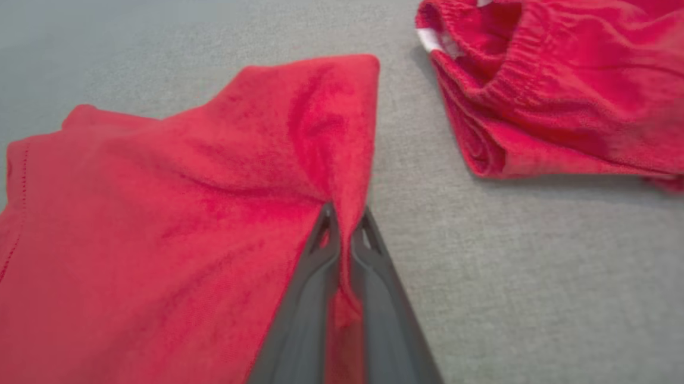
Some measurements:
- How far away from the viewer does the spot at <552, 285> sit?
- approx. 0.125 m
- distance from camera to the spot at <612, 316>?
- approx. 0.116 m
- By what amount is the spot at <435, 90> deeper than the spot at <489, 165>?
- approx. 0.041 m
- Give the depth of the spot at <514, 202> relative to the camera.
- approx. 0.141 m
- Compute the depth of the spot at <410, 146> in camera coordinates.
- approx. 0.162 m
